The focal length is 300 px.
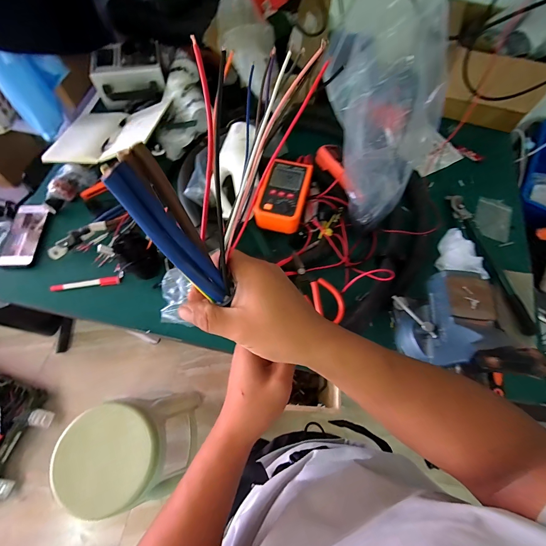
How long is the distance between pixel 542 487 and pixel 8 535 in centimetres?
170.0

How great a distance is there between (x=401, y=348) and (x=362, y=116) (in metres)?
0.441

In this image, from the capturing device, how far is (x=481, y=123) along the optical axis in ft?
2.788

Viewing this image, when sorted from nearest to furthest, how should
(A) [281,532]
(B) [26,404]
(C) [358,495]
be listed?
(A) [281,532] < (C) [358,495] < (B) [26,404]

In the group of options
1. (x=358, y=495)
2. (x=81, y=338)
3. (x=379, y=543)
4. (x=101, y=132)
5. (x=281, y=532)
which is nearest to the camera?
(x=379, y=543)

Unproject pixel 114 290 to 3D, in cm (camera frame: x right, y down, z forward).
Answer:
(-34.5, 3.8, 64.8)

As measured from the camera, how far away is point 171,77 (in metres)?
0.785

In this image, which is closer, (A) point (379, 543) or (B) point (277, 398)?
(A) point (379, 543)

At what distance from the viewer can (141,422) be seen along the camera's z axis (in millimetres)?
861

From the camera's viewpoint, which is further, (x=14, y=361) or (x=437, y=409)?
(x=14, y=361)

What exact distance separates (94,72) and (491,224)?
1056 millimetres

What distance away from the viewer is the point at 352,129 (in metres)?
0.536

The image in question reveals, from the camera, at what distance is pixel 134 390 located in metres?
1.371

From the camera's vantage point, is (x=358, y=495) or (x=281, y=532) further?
(x=358, y=495)

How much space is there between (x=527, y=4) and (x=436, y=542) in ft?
2.729

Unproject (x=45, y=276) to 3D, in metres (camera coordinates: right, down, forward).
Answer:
(-0.496, 0.007, 0.649)

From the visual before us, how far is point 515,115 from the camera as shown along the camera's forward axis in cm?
76.9

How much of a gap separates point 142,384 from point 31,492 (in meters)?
0.529

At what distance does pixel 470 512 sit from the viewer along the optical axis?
0.703ft

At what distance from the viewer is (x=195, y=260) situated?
220 millimetres

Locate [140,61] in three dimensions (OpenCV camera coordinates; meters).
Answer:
(-0.342, -0.546, 0.767)

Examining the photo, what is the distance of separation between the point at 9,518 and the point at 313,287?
4.981 feet

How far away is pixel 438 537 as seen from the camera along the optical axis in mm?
198
